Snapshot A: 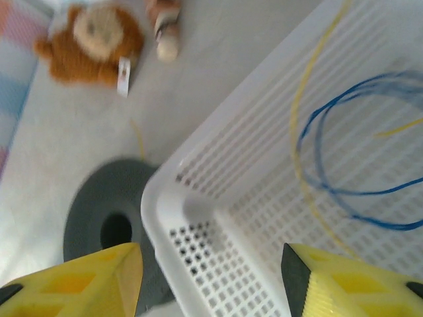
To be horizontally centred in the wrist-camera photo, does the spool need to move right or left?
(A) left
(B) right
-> B
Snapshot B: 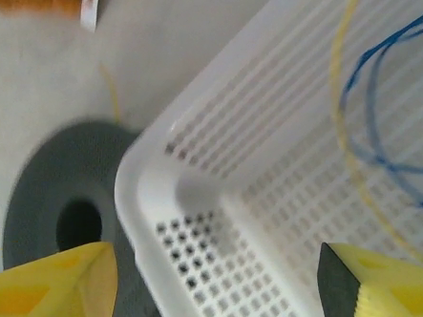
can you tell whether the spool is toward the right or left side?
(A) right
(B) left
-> B
